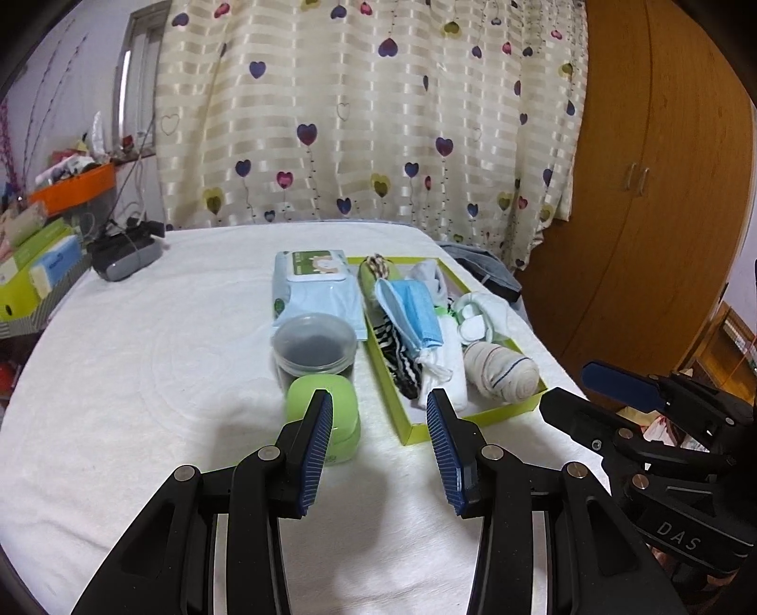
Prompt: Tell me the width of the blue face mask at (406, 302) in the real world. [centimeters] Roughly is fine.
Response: 4

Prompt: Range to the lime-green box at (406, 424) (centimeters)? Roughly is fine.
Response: 22

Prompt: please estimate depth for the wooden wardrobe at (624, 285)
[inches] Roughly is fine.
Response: 27

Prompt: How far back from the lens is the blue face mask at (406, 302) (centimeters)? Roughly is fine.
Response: 28

